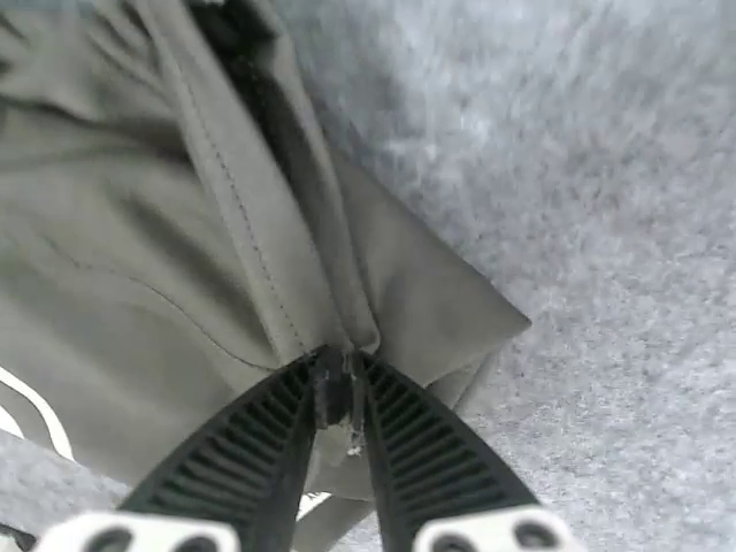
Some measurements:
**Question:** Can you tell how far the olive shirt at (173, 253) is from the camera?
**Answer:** Roughly 0.151 meters.

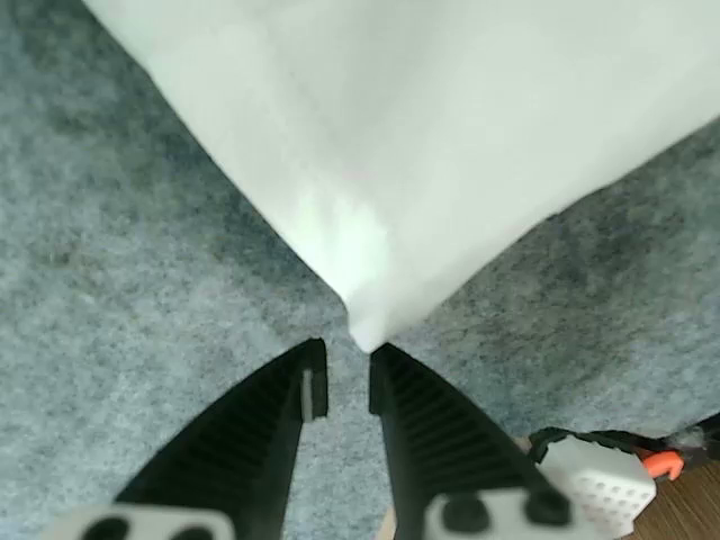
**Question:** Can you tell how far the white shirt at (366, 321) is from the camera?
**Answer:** Roughly 0.124 meters.

